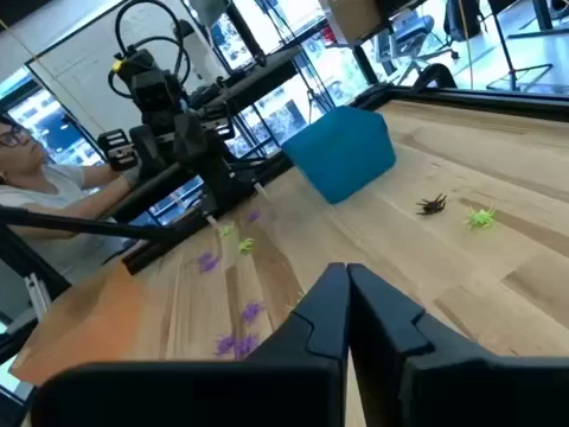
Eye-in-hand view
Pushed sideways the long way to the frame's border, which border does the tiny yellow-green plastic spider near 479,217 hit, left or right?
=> left
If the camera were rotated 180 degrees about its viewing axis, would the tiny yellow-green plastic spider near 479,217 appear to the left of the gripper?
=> yes
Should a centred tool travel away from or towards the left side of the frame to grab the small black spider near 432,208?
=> away from
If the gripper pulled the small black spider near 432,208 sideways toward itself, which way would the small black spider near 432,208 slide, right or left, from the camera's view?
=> left
